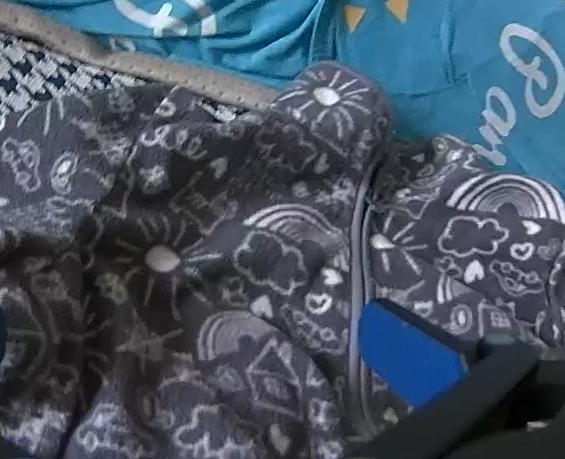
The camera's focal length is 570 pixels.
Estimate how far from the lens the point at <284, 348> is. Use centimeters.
Approx. 26.4 cm
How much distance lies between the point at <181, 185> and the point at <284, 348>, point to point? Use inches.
Approx. 3.7 in
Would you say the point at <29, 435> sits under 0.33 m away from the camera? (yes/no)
Yes
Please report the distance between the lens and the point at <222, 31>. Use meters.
Approx. 0.381 m
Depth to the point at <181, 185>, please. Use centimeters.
Approx. 28.2 cm
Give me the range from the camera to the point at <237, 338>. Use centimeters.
Approx. 25.5 cm
